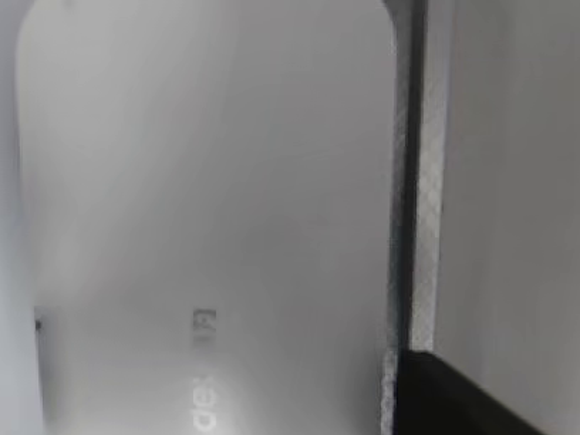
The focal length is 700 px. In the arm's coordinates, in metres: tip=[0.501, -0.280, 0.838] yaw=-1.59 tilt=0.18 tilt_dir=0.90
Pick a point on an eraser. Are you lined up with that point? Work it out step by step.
Eraser: pixel (208, 269)
Going straight down, the gripper lands at: (191, 394)
Error right in the picture ≈ 0.003 m
Error up in the picture ≈ 0.023 m
Picture right, in the arm's axes = (cos(yaw), sin(yaw)) = (cos(-1.59), sin(-1.59)) = (-0.019, -1.000)
Picture up, in the arm's axes = (-sin(yaw), cos(yaw)) = (1.000, -0.019)
Move = error right × picture right + error up × picture up = 0.003 × (-0.019, -1.000) + 0.023 × (1.000, -0.019) = (0.023, -0.003) m
Goal = tip + move = (0.501, -0.280) + (0.023, -0.003) = (0.524, -0.283) m
Distance to move = √(0.023² + (-0.003)²) = 0.023 m
Lined up (within 0.02 m)? 0.023 ≥ 0.02, so no
